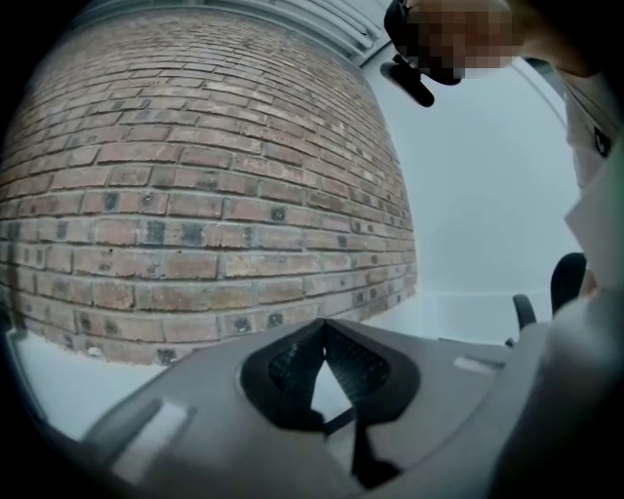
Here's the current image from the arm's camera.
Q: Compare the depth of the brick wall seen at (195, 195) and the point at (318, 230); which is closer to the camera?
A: The brick wall seen at (195, 195).
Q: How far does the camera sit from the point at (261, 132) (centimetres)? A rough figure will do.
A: Roughly 32 centimeters.
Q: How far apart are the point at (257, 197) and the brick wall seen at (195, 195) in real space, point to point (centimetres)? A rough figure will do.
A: Roughly 13 centimeters.
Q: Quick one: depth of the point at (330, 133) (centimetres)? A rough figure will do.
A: Roughly 47 centimeters.
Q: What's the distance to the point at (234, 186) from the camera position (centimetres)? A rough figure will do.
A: Roughly 28 centimeters.
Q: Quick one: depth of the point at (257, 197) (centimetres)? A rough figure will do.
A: Roughly 31 centimeters.
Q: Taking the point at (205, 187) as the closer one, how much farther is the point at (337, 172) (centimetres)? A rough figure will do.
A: Roughly 21 centimeters.
